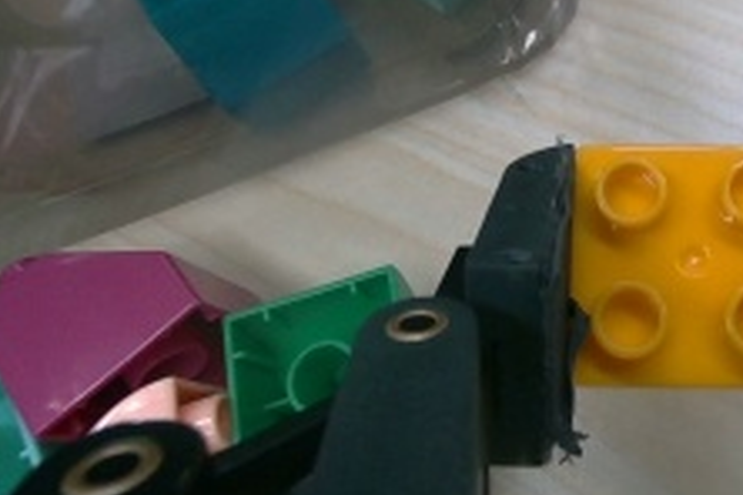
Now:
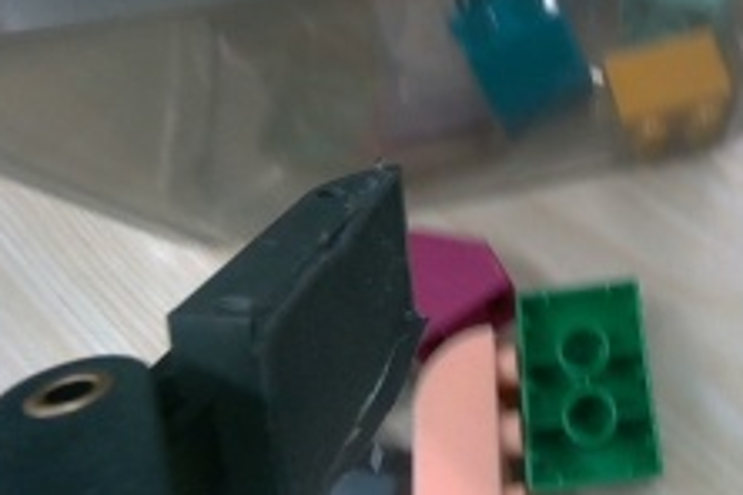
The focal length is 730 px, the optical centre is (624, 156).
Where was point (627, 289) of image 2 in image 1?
[380, 281]
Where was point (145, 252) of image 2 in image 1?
out of view
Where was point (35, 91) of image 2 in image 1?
out of view
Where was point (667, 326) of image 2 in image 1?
hidden
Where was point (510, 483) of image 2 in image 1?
out of view
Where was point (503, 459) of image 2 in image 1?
out of view
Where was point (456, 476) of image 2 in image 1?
out of view
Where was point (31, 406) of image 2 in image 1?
on the gripper
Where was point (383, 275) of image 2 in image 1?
on the gripper
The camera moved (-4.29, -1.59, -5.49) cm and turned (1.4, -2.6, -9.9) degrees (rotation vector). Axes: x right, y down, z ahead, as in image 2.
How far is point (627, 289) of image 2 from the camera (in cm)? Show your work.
Match in image 1: (380, 281)
Lens distortion: small
Corrected for the turn = (380, 281) rotated by (-1.4, 2.6, 9.9) degrees = (396, 257)
Shift in x = 396 - 627 = -231 px
Pixels from centre = 396 - 624 = -228 px
Depth = (focal length × move right - pixels from centre × move ahead) / shift = (730 × (-4.29) - (-228) × (-5.49)) / (-231) = (-3131.7 - 1251.72) / (-231) = -4383.42 / (-231) = 19.0 cm
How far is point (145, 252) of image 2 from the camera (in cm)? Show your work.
Match in image 1: out of view, so can't triangulate
Depth ≈ 22.1 cm
